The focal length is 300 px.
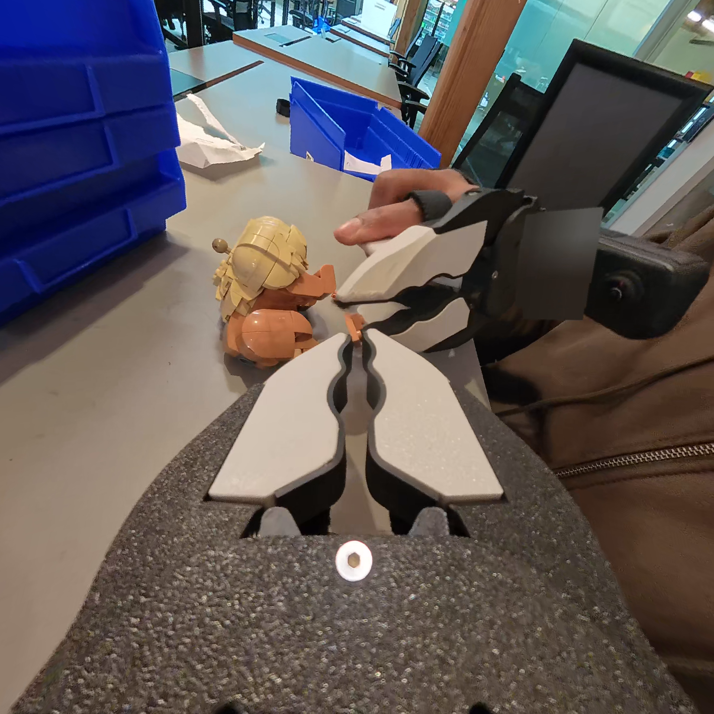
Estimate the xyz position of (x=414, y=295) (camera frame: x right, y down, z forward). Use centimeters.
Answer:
(3.8, -4.0, 19.6)

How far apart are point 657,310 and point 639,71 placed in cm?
71.1

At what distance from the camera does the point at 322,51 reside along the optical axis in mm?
1678

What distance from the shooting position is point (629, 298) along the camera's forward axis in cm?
15.5

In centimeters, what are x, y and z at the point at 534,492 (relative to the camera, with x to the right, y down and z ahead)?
(3.8, 2.9, 6.4)

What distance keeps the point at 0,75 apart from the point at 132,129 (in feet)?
0.227

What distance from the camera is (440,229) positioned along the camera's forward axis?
0.145 meters

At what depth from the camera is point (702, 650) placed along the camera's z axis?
0.140 m

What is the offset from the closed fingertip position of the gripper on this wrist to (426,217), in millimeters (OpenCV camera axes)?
(41, -70, 27)

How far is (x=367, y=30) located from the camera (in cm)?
444.3

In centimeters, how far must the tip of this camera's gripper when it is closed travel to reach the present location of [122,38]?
22.0

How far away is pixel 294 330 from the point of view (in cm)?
19.8

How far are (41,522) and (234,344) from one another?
0.396ft

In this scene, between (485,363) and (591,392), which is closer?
(591,392)

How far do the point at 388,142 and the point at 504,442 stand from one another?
2.602 feet

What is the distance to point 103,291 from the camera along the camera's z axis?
222mm

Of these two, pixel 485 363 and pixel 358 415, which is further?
pixel 485 363

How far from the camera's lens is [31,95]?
0.458ft

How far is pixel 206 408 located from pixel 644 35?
3.564 m

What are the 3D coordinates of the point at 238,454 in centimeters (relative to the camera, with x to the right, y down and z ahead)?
(-2.9, 2.4, 7.2)

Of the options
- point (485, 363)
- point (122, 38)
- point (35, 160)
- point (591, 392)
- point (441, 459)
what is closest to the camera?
point (441, 459)

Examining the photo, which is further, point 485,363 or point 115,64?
point 485,363

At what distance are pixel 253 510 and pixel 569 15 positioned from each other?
460.2cm

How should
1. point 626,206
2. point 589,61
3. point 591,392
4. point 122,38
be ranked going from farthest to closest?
point 626,206
point 589,61
point 591,392
point 122,38

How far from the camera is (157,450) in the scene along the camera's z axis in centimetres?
16.8

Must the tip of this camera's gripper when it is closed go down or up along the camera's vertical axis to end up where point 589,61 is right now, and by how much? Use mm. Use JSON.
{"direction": "up", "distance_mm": 533}

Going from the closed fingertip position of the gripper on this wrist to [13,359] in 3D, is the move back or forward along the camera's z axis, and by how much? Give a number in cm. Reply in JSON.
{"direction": "forward", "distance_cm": 3.1}
